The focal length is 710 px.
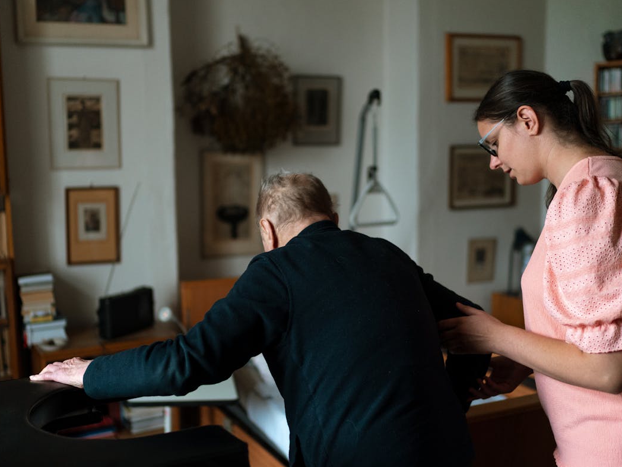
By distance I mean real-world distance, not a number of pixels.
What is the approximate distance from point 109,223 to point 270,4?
1.74m

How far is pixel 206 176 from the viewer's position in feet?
14.6

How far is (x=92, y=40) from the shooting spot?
3891 mm

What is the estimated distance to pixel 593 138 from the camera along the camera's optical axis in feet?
4.61

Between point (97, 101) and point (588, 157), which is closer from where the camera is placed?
point (588, 157)

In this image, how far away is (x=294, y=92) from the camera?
182 inches

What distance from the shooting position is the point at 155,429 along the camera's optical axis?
377 centimetres

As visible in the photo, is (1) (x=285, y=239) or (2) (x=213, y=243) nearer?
(1) (x=285, y=239)

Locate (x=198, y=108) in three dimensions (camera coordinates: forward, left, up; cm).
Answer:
(420, 66, 74)

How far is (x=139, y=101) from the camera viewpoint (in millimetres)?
4022

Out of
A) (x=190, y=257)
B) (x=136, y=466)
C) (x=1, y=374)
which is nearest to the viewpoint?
(x=136, y=466)

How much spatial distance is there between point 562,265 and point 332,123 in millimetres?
3651

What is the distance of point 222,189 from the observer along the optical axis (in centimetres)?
451

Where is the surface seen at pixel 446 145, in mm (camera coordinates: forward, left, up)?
(4807, -905, 587)

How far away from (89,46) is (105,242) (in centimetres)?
109

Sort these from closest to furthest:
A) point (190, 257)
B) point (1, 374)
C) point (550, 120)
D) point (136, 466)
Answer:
point (136, 466) < point (550, 120) < point (1, 374) < point (190, 257)

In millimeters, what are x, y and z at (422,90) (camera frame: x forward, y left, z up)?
(4674, -729, 935)

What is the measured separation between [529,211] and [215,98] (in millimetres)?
2437

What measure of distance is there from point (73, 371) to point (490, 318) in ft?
2.78

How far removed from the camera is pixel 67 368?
1409 mm

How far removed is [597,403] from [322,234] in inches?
24.0

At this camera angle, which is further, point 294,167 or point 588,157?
point 294,167

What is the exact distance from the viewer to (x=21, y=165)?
3830 millimetres
